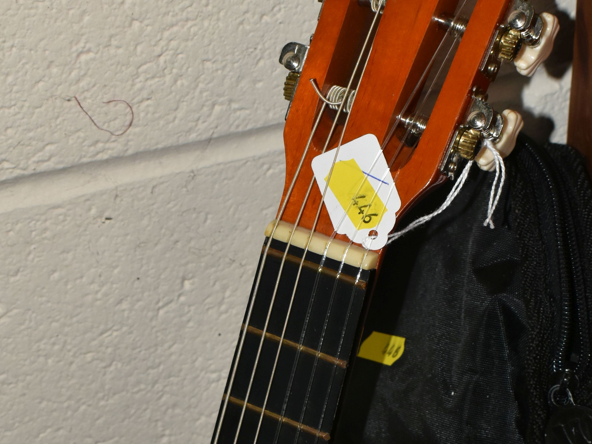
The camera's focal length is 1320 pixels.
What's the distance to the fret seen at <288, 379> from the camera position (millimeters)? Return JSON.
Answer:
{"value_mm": 585}
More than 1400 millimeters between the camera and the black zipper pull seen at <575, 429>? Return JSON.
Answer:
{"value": false}
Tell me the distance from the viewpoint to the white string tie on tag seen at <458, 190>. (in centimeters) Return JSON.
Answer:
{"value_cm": 58.3}
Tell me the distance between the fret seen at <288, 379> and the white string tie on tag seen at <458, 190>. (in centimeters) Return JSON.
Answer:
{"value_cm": 11.2}
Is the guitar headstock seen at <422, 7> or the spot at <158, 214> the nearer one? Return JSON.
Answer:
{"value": "guitar headstock seen at <422, 7>"}
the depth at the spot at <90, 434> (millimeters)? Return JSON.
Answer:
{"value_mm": 729}
